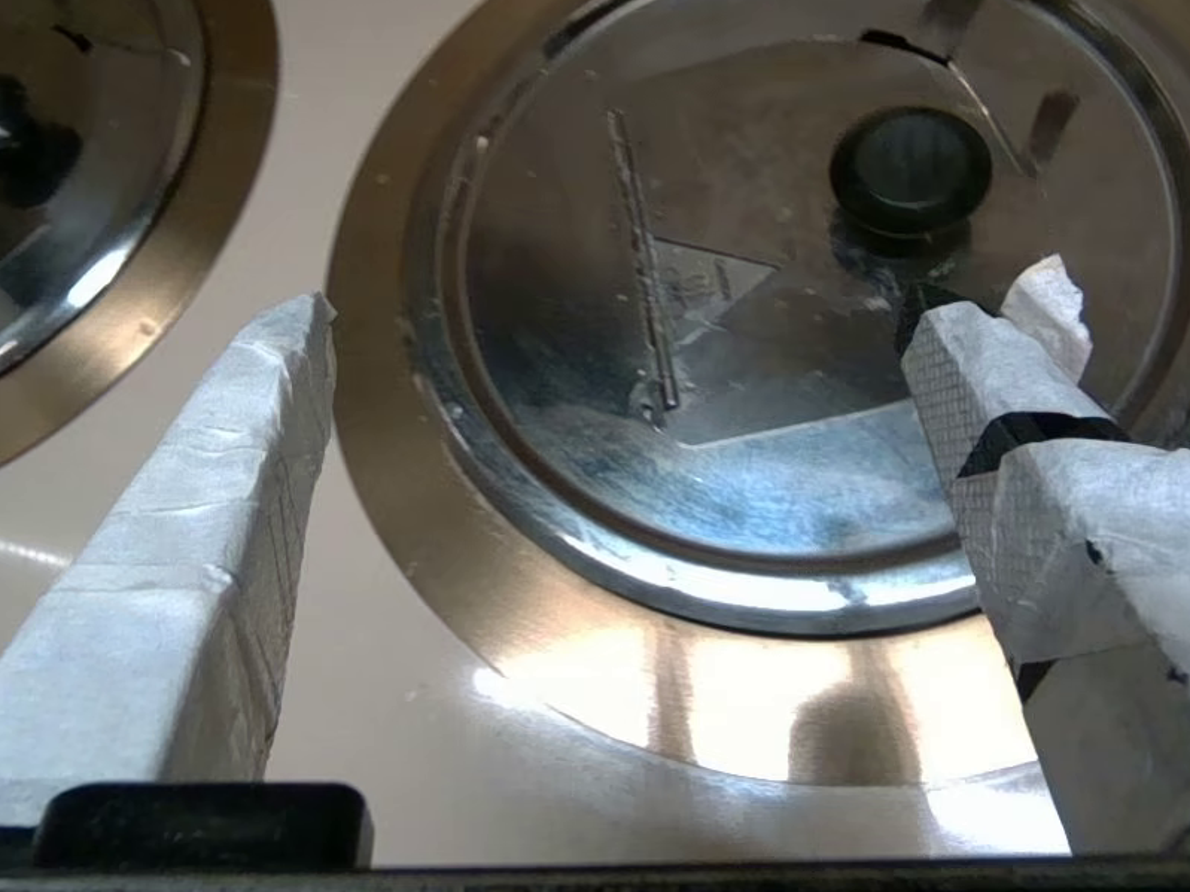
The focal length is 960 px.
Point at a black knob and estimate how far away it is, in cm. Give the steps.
Position in the image: (909, 170)
Endpoints: (839, 204), (984, 137)
Apparent size = √((984 − 839)² + (204 − 137)²) = 160 px
True size ≈ 4.4 cm
Distance from the camera = focal length × true size ÷ apparent size = 960 × 4.4 ÷ 160 = 26.4 cm
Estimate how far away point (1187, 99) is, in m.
0.261
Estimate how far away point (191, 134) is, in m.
0.359
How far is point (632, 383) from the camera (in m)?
0.273
